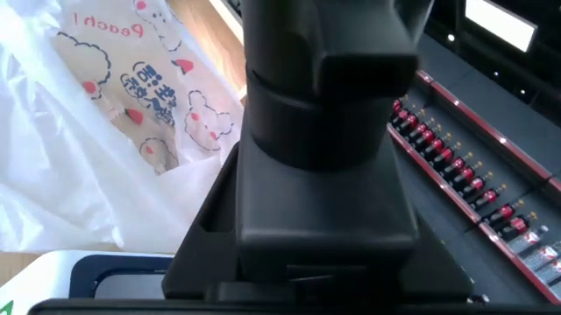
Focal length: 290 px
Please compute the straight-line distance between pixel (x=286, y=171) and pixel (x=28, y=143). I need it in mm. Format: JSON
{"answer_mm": 157}
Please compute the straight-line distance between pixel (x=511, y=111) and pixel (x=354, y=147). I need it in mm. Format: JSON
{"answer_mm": 2221}
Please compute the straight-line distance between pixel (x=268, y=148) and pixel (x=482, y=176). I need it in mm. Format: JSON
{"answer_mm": 1986}
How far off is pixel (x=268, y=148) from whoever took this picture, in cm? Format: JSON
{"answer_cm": 7.0}
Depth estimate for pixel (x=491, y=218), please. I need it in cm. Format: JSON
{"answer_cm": 158.0}
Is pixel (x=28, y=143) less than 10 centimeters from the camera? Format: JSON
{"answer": false}
